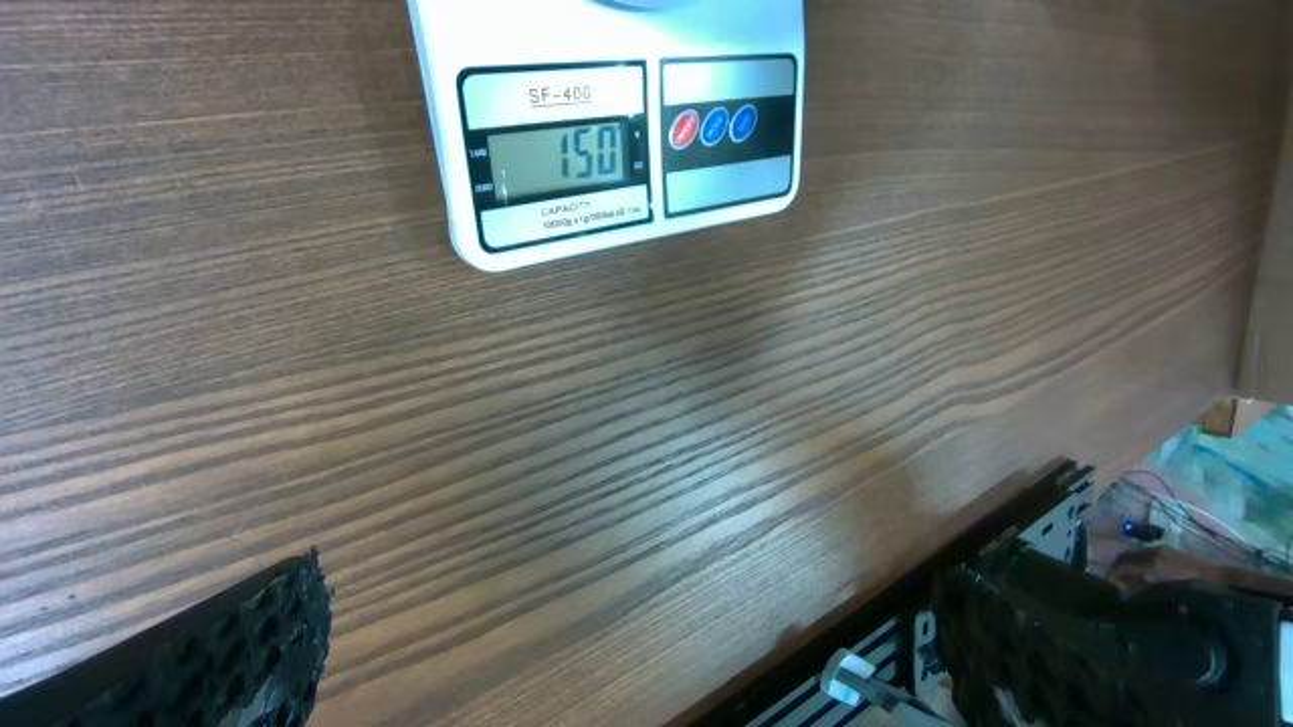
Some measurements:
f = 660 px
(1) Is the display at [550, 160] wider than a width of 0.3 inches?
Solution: Yes
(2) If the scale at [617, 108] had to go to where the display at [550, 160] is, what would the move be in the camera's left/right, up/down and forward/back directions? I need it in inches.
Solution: Left by 0.8 inches / down by 0.8 inches / back by 0.3 inches
